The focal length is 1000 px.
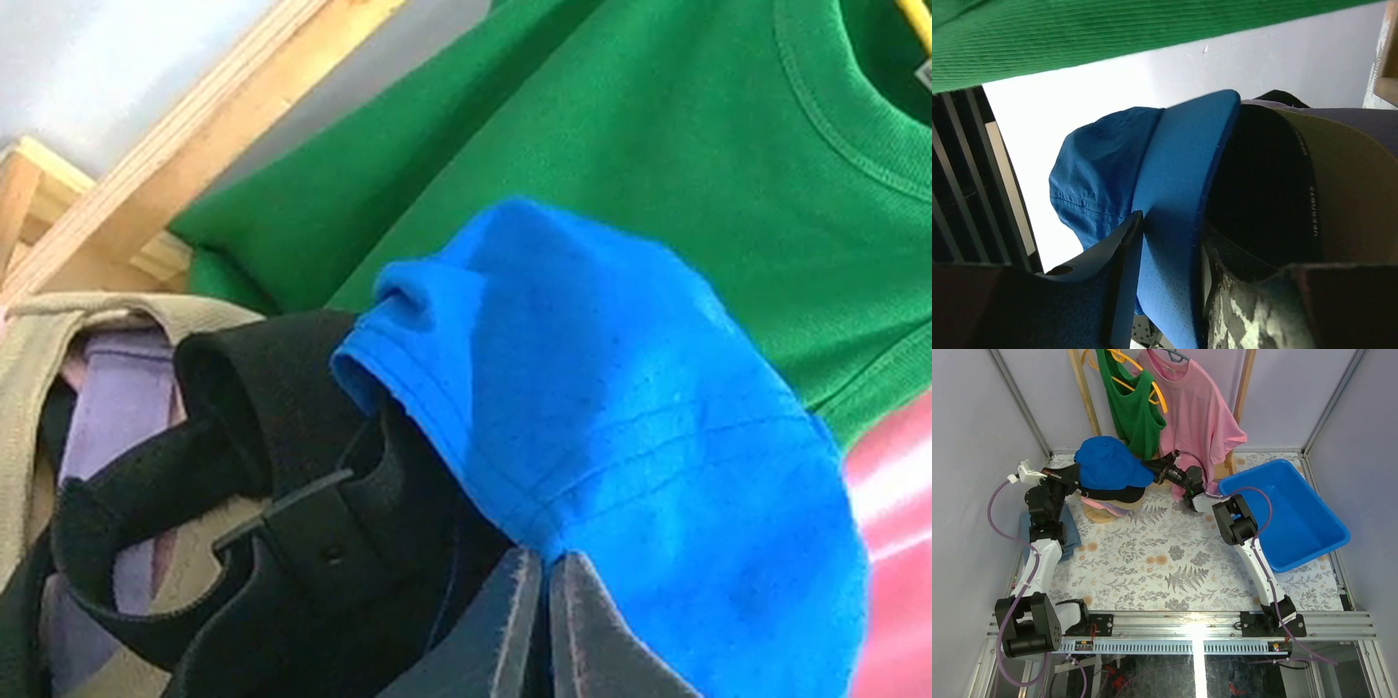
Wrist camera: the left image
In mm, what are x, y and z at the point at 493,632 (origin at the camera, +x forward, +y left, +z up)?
(106, -3, -31)

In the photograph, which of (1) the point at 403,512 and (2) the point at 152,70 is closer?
(1) the point at 403,512

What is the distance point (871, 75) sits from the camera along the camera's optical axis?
366 mm

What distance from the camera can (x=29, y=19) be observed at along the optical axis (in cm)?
48.1

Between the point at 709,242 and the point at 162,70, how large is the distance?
276 millimetres

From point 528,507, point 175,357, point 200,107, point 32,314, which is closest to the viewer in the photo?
point 528,507

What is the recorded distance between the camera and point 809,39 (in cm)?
34.1

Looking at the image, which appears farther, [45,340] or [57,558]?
[45,340]

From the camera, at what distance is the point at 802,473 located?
166mm

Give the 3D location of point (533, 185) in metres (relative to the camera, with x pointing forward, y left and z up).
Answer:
(0.418, -0.028, 0.066)

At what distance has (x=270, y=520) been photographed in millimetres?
160

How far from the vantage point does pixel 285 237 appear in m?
0.506

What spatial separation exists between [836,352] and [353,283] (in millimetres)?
224

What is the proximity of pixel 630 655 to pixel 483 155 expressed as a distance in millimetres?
344

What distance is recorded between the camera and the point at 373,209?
0.471 metres

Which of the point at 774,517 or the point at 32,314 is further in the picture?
the point at 32,314

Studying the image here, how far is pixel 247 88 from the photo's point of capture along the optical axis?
13.73 inches

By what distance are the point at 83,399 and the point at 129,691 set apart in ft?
0.202

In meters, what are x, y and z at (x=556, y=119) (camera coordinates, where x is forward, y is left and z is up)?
(0.403, -0.036, 0.090)

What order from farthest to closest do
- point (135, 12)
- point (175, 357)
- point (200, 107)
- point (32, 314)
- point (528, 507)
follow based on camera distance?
1. point (135, 12)
2. point (200, 107)
3. point (32, 314)
4. point (175, 357)
5. point (528, 507)

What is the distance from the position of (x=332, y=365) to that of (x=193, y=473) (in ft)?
0.106

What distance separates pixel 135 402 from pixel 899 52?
297mm

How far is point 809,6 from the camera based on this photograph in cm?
34.1
